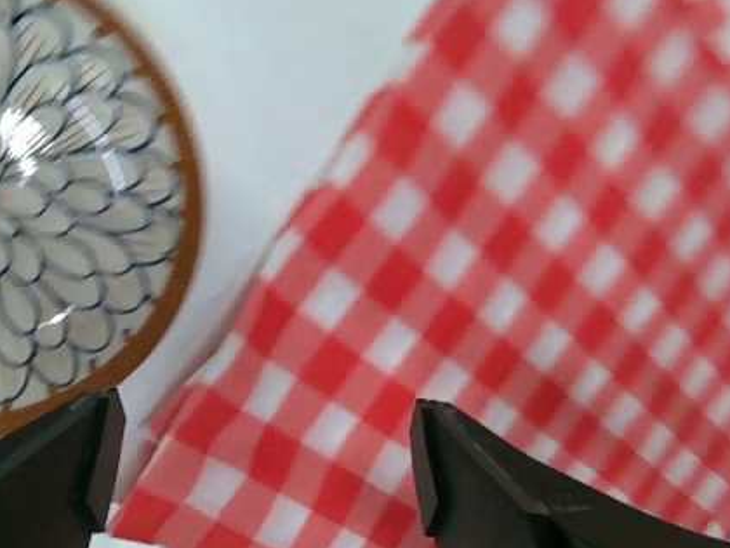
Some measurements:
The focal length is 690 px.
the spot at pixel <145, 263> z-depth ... 323 millimeters
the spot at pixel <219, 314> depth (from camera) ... 365 millimeters
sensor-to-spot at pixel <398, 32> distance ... 380 millimeters
